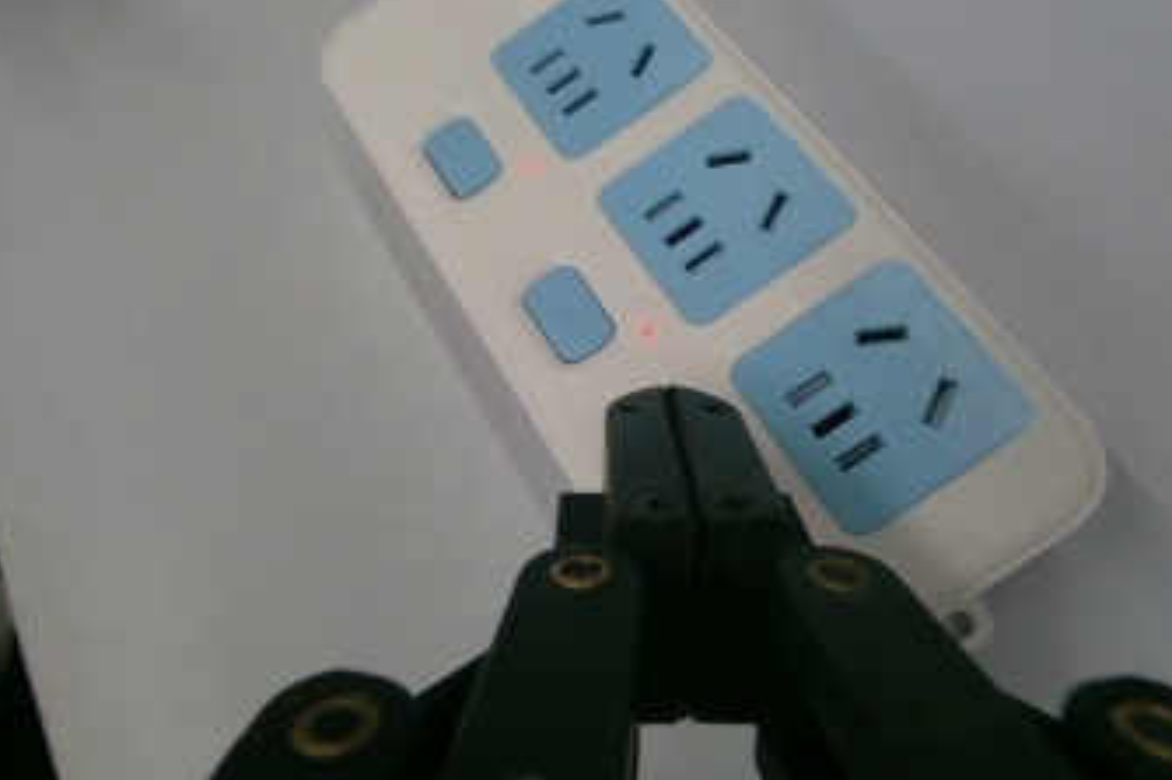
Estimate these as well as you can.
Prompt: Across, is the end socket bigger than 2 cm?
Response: Yes.

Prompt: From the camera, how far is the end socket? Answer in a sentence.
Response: The z-distance from the camera to the end socket is 11.9 cm.

